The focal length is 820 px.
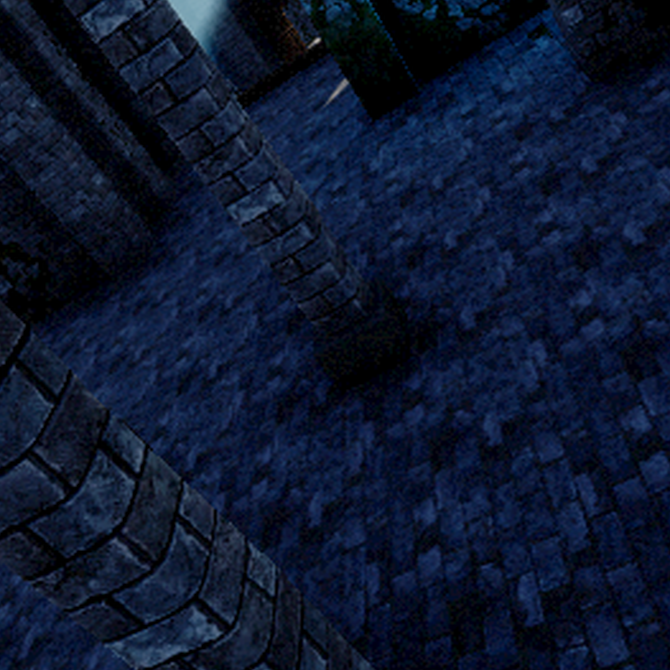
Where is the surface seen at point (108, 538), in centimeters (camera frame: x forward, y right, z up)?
(271, -75, -69)

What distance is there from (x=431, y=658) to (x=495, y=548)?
0.76 metres

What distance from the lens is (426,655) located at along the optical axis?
15.0 ft

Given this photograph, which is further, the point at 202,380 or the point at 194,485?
the point at 202,380

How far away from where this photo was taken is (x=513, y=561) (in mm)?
4735

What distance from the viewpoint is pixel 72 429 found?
8.94 feet

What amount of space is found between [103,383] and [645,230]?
7.16 meters

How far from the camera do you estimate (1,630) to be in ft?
24.6

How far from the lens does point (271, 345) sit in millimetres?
8777

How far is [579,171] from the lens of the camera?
7.80 meters

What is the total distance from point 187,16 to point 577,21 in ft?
66.9

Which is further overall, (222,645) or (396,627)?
(396,627)

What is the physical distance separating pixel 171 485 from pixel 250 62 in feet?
84.5

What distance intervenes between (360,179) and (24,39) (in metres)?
6.81

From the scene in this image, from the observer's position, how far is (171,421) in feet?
28.7

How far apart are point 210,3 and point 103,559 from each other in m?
25.9

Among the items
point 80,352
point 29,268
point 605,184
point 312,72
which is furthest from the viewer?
point 312,72

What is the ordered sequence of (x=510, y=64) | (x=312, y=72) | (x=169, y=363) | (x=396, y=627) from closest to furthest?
1. (x=396, y=627)
2. (x=169, y=363)
3. (x=510, y=64)
4. (x=312, y=72)

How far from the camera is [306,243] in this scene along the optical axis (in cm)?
653

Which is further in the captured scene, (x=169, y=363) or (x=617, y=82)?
(x=169, y=363)

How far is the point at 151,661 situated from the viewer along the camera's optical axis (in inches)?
120

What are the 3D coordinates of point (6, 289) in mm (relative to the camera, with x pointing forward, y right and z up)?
(14673, -5810, 773)

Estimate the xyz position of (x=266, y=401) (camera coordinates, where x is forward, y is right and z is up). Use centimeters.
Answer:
(791, -66, -66)
